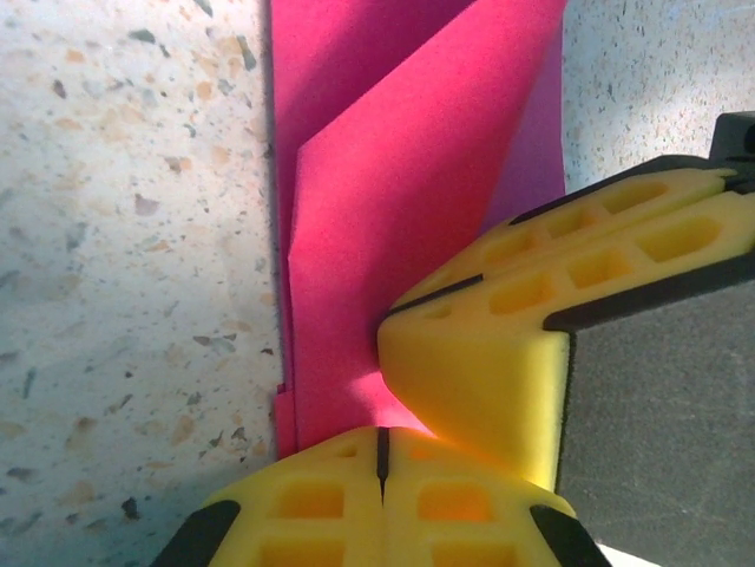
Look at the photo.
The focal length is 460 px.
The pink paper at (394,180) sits 5.4cm from the gripper's fingertips.
